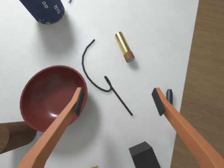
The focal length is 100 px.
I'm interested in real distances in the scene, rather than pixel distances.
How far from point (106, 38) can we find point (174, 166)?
1137 millimetres

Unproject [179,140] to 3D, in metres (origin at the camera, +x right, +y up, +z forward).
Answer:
(0.615, -0.504, 0.878)

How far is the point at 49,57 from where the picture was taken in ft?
0.683

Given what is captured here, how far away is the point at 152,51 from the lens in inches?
8.09

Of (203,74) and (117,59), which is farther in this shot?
(203,74)

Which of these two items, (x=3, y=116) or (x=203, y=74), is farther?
(x=203, y=74)

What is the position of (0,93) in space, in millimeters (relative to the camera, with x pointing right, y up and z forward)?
(-212, -17, 188)

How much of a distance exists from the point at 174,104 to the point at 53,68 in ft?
0.728

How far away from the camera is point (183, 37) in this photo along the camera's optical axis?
0.213 meters

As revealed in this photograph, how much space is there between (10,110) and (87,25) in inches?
9.15

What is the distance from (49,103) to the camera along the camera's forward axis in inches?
6.94

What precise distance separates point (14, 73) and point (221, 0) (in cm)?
241.0

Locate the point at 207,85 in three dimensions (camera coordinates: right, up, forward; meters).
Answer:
(1.004, -0.018, 1.010)

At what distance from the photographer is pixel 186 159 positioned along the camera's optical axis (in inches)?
32.91

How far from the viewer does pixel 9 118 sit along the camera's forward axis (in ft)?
0.573

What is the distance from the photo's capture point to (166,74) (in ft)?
0.622

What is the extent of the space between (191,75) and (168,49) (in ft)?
3.688

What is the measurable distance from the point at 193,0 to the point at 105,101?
13.25 inches

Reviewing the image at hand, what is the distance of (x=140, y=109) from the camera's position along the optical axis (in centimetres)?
17.3

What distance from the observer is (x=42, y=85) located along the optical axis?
0.175 m
